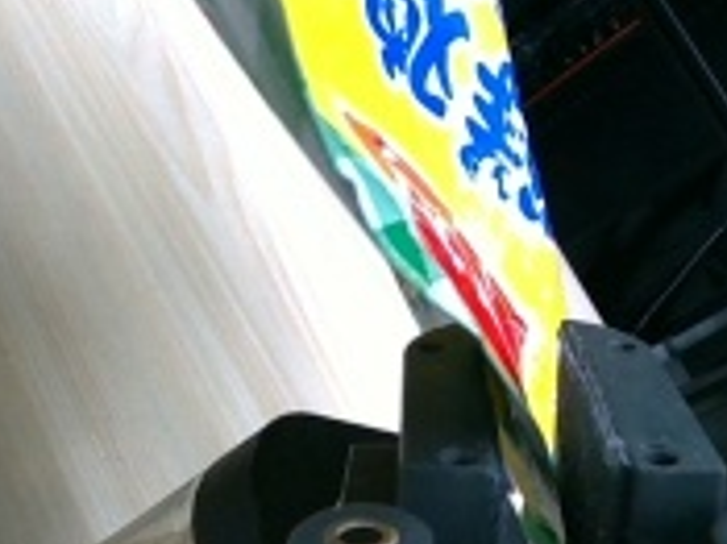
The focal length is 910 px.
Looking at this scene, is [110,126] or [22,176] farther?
[110,126]

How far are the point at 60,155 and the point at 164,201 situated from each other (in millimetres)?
38

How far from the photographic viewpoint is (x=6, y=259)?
0.233 metres

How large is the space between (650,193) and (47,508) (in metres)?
1.810

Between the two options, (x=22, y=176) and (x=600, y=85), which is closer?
(x=22, y=176)

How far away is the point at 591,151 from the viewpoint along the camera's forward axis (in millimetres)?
2014

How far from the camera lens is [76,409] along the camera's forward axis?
0.727 feet

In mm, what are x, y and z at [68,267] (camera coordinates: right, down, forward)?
(-78, -1, 248)

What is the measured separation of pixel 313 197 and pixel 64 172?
13.0cm

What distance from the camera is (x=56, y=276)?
243 mm

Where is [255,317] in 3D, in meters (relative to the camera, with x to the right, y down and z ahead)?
(-0.035, 0.015, 0.301)

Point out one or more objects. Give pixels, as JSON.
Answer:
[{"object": "bag", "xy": [392, 31]}]

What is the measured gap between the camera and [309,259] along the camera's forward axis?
0.350 m

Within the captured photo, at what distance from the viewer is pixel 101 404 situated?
0.229 meters

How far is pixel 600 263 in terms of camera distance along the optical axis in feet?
6.694

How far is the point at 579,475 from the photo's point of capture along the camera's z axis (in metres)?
0.088

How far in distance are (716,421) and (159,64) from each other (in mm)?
248

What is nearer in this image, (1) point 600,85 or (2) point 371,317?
(2) point 371,317
